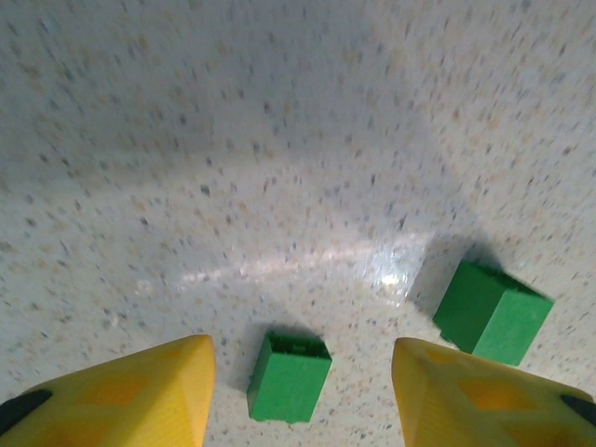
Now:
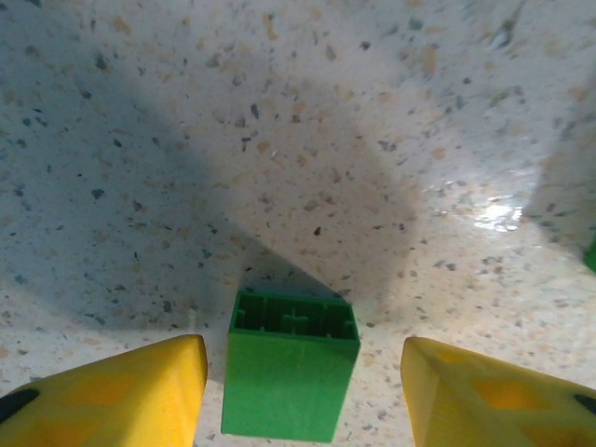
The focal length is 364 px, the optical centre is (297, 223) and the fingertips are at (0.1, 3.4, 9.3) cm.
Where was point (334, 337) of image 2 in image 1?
[320, 357]
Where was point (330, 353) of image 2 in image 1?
[317, 366]
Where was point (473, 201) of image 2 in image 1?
[385, 291]
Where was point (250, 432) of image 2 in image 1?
[267, 416]
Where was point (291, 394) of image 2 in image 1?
[294, 391]
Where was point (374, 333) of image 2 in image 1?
[334, 358]
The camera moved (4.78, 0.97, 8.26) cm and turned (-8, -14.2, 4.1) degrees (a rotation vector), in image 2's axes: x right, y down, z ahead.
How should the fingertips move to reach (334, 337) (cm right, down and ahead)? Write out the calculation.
Match in image 1: (320, 357)
Lens distortion: small
Without the rotation = (320, 357) rotated by (8, 14.2, -4.1) degrees = (419, 301)
Disparity in x = 419 - 334 = 85 px
Pixels from centre = 419 - 297 = 122 px
Depth = (focal length · move right - pixels from centre · move ahead) / disparity = (364 · 4.78 - 122 · 8.26) / 85 = (1739.92 - 1007.72) / 85 = 732.2 / 85 = 8.6 cm
Right of the camera = (x - centre x) · depth / focal length = (334 - 297) · 8.6 / 364 = 0.9 cm
Down from the camera = (y - centre y) · depth / focal length = (337 - 223) · 8.6 / 364 = 2.7 cm
Offset = (right, down, depth) - fingertips = (0.9, 2.7, 8.6) - (0.1, 3.4, 9.3) = (0.8, -0.7, -0.7) cm
Between the fingers? yes
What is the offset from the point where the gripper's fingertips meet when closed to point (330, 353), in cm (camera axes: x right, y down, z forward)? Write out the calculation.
Match in image 1: (317, 366)
Lens distortion: small
Without the rotation = (317, 366) rotated by (8, 14.2, -4.1) degrees = (416, 310)
Disparity in x = 416 - 330 = 86 px
Pixels from centre = 416 - 297 = 119 px
Depth = (focal length · move right - pixels from centre · move ahead) / disparity = (364 · 4.78 - 119 · 8.26) / 86 = (1739.92 - 982.94) / 86 = 756.98 / 86 = 8.8 cm
Right of the camera = (x - centre x) · depth / focal length = (330 - 297) · 8.8 / 364 = 0.8 cm
Down from the camera = (y - centre y) · depth / focal length = (353 - 223) · 8.8 / 364 = 3.1 cm
Offset = (right, down, depth) - fingertips = (0.8, 3.1, 8.8) - (0.1, 3.4, 9.3) = (0.7, -0.3, -0.5) cm
Between the fingers? yes
